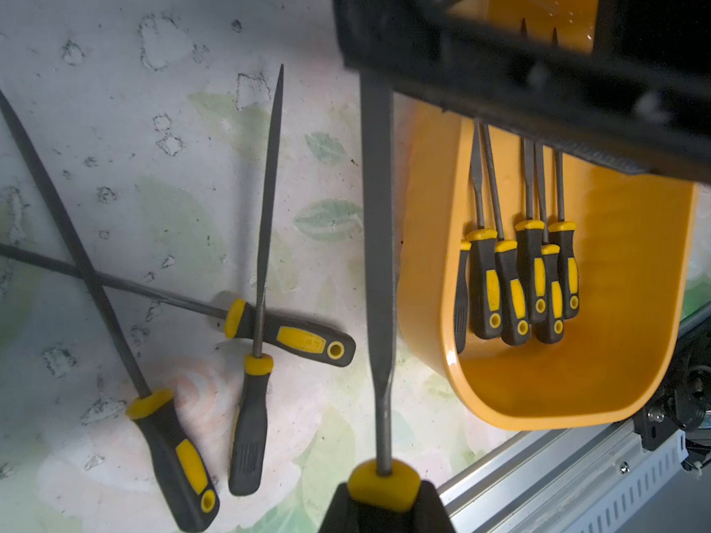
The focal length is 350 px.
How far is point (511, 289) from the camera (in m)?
0.203
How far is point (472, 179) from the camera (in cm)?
19.8
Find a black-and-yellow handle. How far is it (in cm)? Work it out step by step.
Position in the image: (180, 472)
Endpoints: (147, 397), (205, 529)
Apparent span = √((205 − 147)² + (529 − 397)²) = 144 px
Physical span ≈ 5.8 cm
Depth = focal length × physical span / apparent span = 350 × 5.8 / 144 = 14.1 cm
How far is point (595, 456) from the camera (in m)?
0.279
